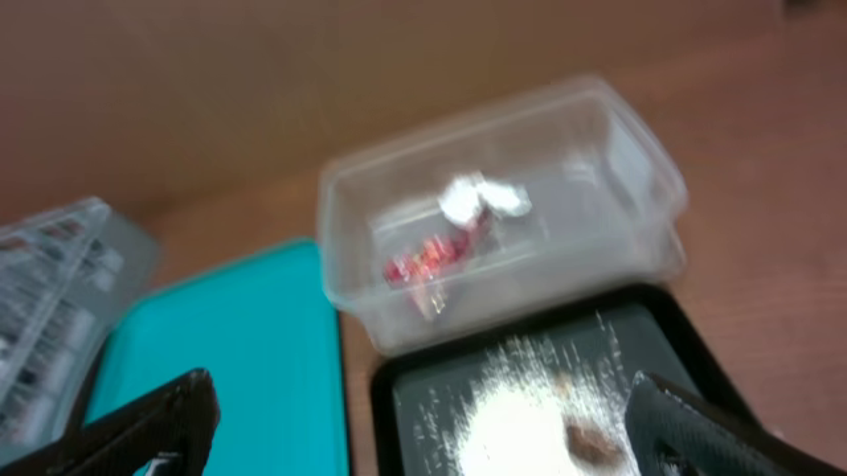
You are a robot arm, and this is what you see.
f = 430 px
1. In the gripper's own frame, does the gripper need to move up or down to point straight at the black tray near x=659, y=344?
down
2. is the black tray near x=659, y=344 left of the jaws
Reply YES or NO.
NO
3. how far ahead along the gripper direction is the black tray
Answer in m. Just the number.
0.227
